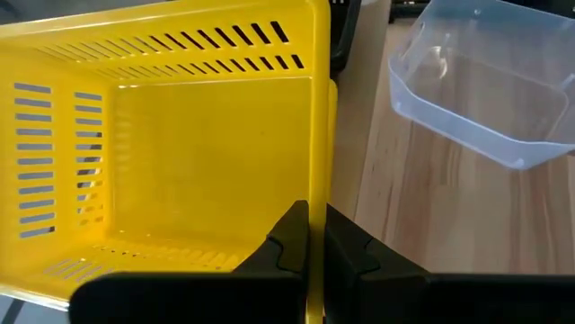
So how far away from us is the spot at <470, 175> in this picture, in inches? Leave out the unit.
13.2

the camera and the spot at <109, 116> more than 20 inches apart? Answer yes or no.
No.

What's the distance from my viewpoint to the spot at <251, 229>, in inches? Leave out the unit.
7.2

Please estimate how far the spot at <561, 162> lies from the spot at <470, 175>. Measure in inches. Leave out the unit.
3.7

